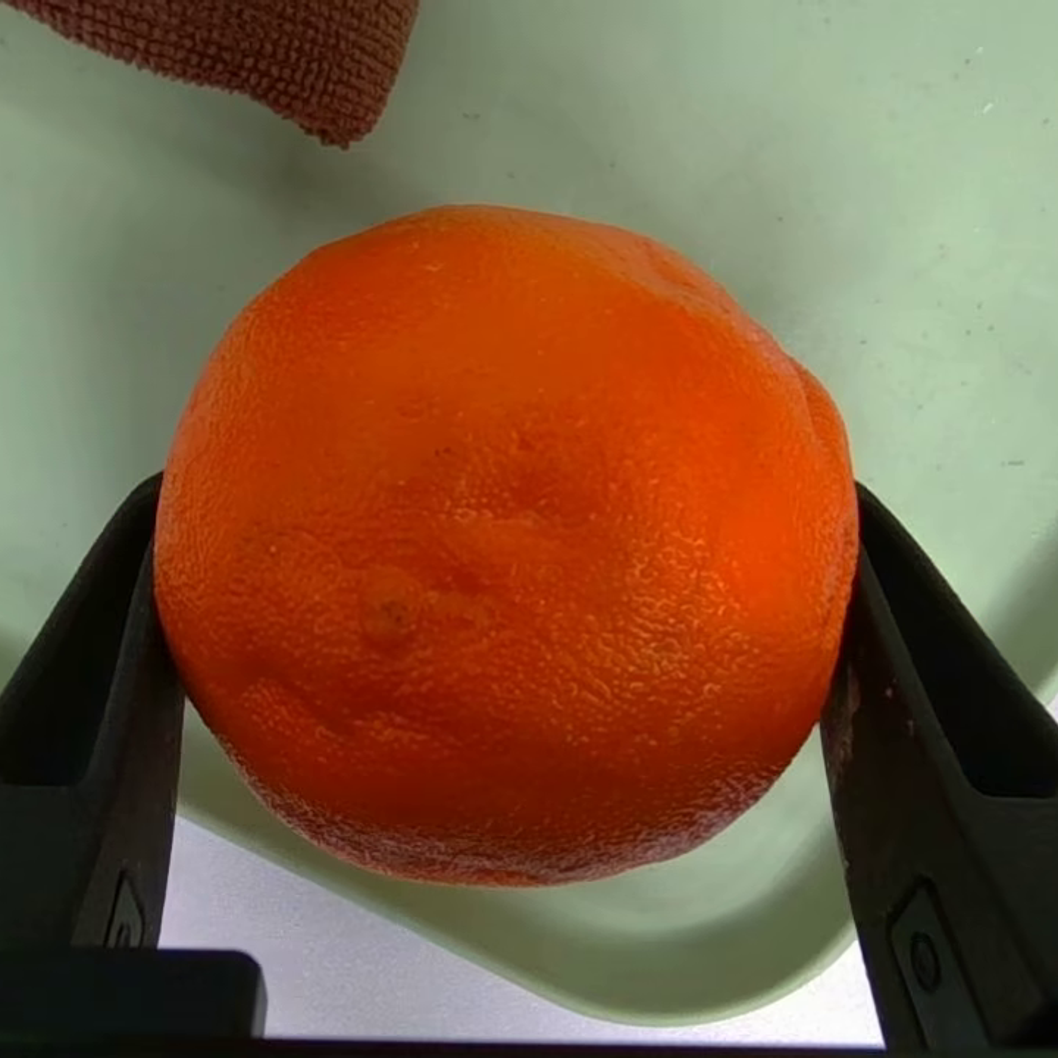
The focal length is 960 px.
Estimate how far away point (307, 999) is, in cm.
17.3
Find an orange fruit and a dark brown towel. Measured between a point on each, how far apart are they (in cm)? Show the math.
Orange fruit: pixel (504, 519), depth ~ 7.7 cm
Dark brown towel: pixel (301, 53), depth ~ 9.5 cm
Offset in the image plane ~ 5.0 cm
Depth offset = 9.5 - 7.7 = 1.8 cm
Distance = sqrt(offset in the image plane**2 + depth offset**2) = sqrt(5.0**2 + 1.8**2) = 5.3 cm
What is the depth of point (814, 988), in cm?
16.7
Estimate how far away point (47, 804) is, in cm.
7.5
